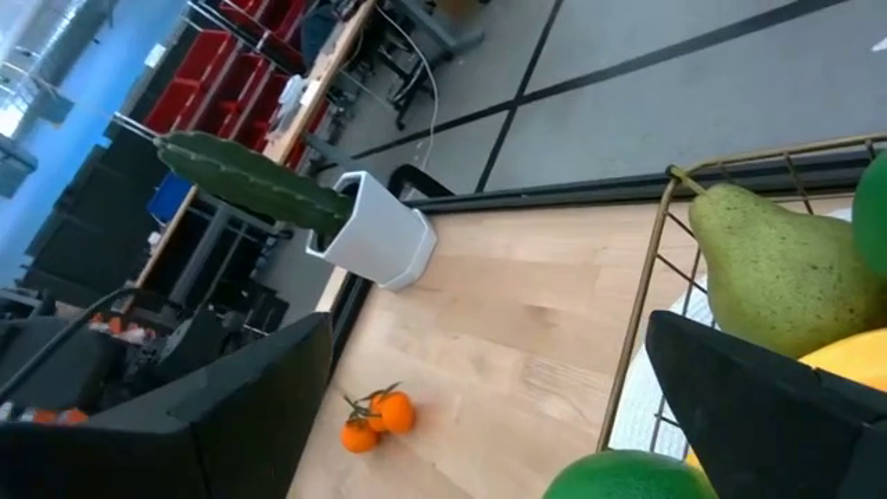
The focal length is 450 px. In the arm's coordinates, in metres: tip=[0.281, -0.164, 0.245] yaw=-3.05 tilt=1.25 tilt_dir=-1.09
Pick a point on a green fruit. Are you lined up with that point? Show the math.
Green fruit: pixel (617, 473)
Going straight down, the gripper lands at: (824, 495)
Offset right in the image ≈ -0.026 m
Offset up in the image ≈ -0.013 m, ignoring height (the point only appears above the landing spot because of the viewpoint)
Image right, in the arm's axes = (cos(yaw), sin(yaw)) = (cos(-3.05), sin(-3.05)) = (-0.996, -0.091)
Image up, in the arm's axes = (-sin(yaw), cos(yaw)) = (0.091, -0.996)
Move = offset right · image right + offset up · image up = -0.026 · (-0.996, -0.091) + (-0.013) · (0.091, -0.996) = (0.025, 0.015) m
Goal = tip + move = (0.281, -0.164) + (0.025, 0.015) = (0.306, -0.149) m
Length of the move = √(0.025² + 0.015²) = 0.029 m
Lined up (within 0.02 m)? 0.029 ≥ 0.02, so no
